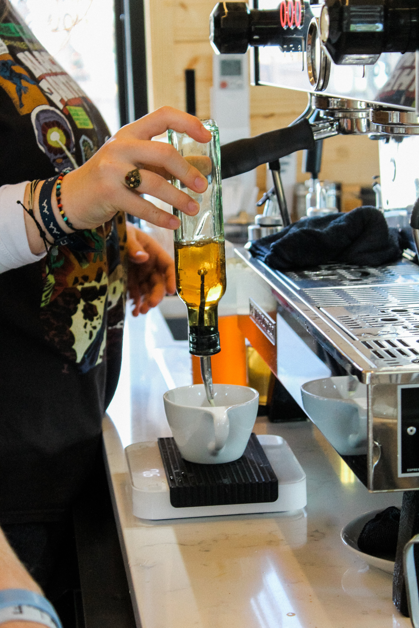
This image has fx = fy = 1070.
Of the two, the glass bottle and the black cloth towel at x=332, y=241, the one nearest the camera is the glass bottle.
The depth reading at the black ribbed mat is 107 centimeters.
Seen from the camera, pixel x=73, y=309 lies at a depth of 121 centimeters.
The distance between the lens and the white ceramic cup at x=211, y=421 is 105 centimeters.
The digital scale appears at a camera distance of 106 centimeters.
